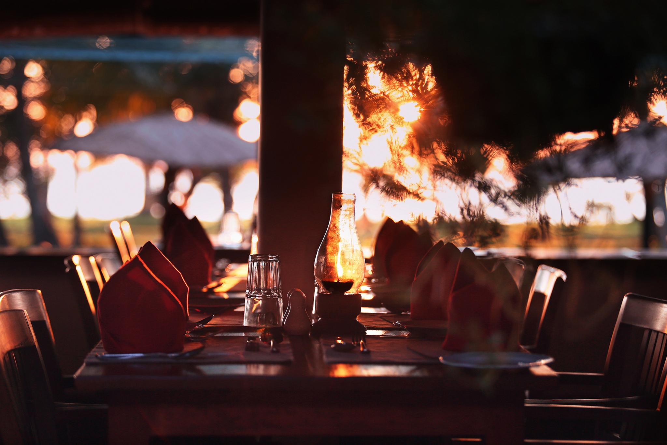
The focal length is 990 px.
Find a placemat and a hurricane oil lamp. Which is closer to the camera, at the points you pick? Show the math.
Placemat: pixel (209, 353), depth ≈ 204.1 cm
Hurricane oil lamp: pixel (339, 271), depth ≈ 246.5 cm
Compare the depths: 204.1 < 246.5
Closer: placemat
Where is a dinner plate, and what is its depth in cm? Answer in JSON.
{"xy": [495, 360], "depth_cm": 195.4}
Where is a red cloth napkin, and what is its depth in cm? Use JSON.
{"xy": [144, 305], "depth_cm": 203.4}
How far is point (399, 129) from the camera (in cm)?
171.5
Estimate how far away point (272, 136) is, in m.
2.624
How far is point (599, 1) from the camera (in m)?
1.448
